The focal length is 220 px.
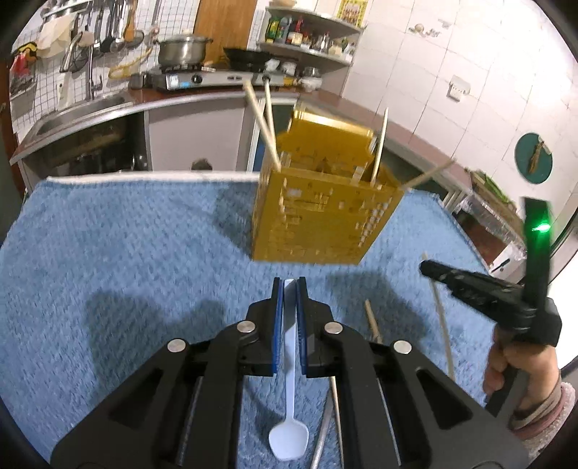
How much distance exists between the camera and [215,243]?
0.885 ft

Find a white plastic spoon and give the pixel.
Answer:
(289,426)

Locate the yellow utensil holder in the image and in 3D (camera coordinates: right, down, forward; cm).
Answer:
[322, 217], at (3.4, -1.4, 22.9)

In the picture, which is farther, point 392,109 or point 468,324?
point 392,109

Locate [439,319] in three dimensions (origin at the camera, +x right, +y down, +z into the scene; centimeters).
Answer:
(22.8, 13.6, 26.1)

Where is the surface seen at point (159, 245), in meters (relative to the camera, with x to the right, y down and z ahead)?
(-0.160, 0.019, 0.243)

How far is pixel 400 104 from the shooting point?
126.8 cm

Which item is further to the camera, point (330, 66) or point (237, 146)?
point (330, 66)

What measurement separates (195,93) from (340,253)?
893 millimetres

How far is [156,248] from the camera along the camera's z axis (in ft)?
0.79

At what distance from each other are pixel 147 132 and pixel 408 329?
3.319ft

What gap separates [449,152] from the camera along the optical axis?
1.17 meters

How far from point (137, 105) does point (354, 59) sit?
155.4cm

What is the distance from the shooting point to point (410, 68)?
1072 mm

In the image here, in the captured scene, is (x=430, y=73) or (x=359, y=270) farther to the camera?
(x=430, y=73)

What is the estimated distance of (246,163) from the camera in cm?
128.6

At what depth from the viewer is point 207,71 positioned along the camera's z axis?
775 millimetres

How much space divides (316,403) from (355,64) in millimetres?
1919

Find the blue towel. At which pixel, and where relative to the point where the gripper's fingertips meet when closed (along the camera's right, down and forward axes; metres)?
(126, 253), offset (-0.197, -0.007, 0.090)

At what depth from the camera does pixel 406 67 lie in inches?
42.96
